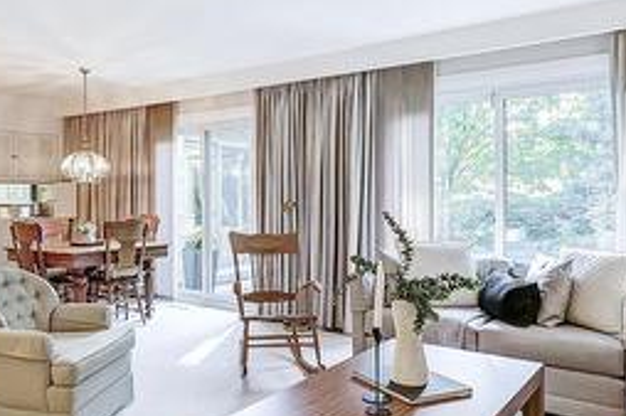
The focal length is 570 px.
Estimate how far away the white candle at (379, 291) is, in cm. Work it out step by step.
Opposite edges: (381, 259), (377, 329)
Physical size ≈ 25.0 cm
Apparent size = √((381 − 377)² + (329 − 259)²) = 70 px
Distance = focal length × physical size / apparent size = 570 × 25.0 / 70 = 203.6 cm
